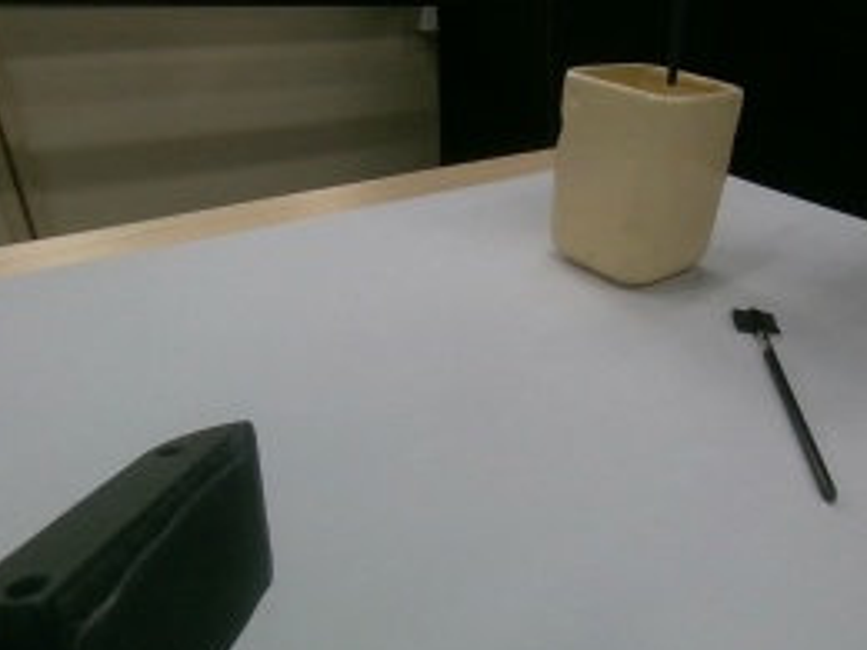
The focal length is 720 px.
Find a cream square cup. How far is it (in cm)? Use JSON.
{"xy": [645, 151], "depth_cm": 38.3}
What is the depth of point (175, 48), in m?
1.338
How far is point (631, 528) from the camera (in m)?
0.262
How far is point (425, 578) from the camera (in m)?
0.233
